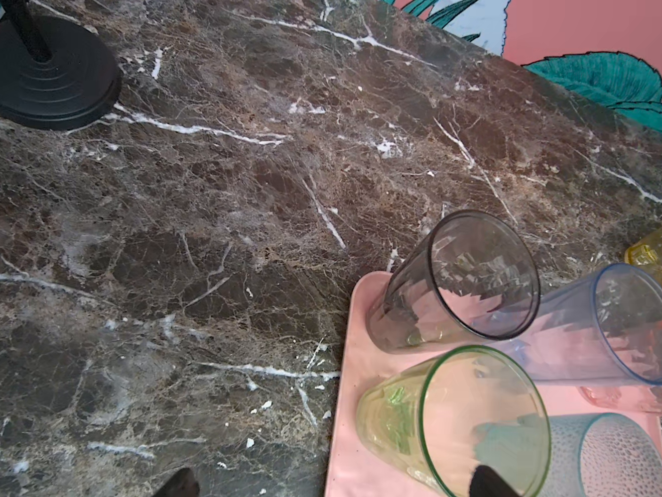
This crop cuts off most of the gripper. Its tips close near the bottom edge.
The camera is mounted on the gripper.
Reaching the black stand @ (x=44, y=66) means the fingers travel 25.5 cm left, 12.1 cm up and 30.2 cm forward.
